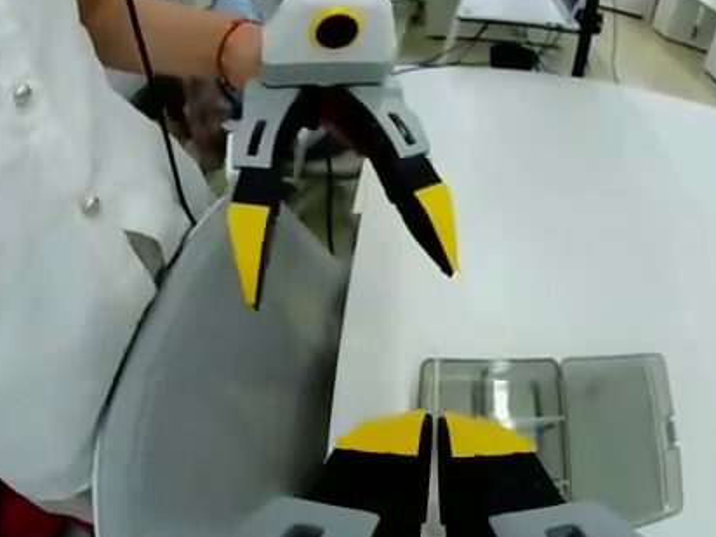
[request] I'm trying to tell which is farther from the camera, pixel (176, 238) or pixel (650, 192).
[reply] pixel (650, 192)
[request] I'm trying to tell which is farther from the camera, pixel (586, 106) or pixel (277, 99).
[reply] pixel (586, 106)
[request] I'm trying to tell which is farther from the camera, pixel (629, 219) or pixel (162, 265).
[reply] pixel (629, 219)
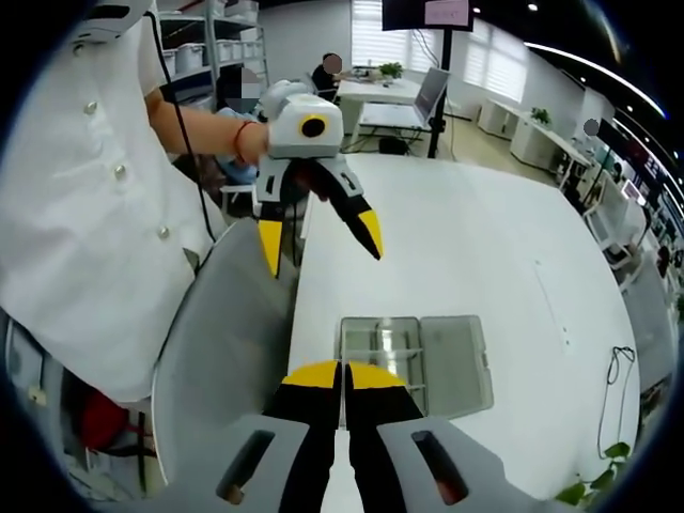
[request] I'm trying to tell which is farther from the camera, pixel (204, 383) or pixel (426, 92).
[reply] pixel (426, 92)
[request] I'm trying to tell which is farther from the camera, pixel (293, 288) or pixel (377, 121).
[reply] pixel (377, 121)
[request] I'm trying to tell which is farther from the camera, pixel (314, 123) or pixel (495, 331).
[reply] pixel (495, 331)
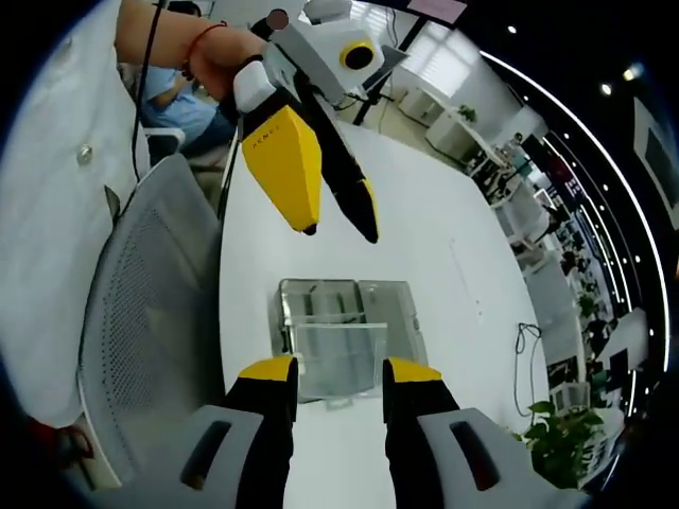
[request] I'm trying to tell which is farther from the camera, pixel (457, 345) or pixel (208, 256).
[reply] pixel (457, 345)
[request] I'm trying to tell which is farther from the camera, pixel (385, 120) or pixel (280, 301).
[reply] pixel (385, 120)
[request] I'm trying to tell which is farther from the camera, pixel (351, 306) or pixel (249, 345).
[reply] pixel (351, 306)
